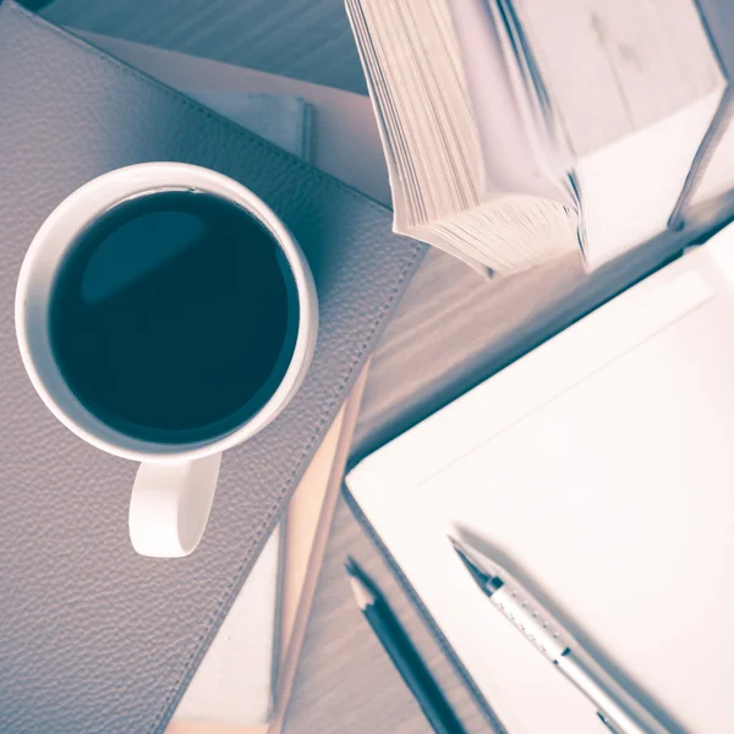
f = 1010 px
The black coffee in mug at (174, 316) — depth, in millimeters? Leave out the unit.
315
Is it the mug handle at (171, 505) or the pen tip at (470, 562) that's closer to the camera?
mug handle
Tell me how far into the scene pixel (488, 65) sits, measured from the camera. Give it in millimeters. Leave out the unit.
232
